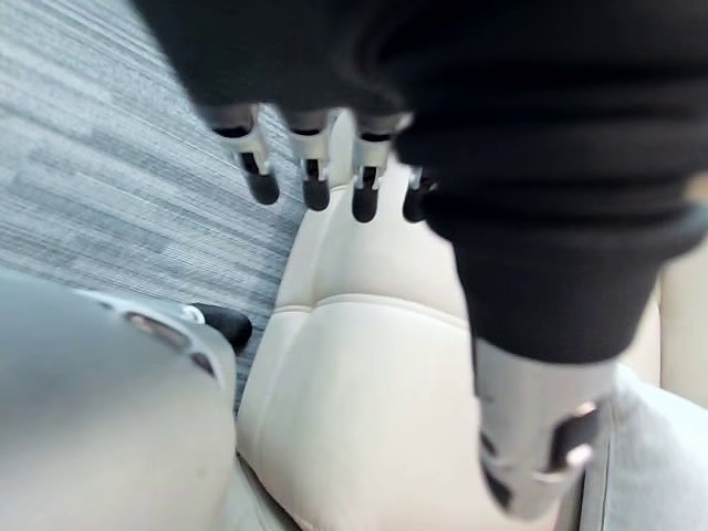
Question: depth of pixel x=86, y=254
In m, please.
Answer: 0.476

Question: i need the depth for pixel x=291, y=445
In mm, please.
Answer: 300

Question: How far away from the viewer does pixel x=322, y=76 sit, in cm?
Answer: 6.9

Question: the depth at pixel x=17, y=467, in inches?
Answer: 3.8

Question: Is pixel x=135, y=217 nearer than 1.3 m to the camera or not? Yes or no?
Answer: yes

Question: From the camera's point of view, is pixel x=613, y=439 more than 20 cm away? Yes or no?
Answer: yes

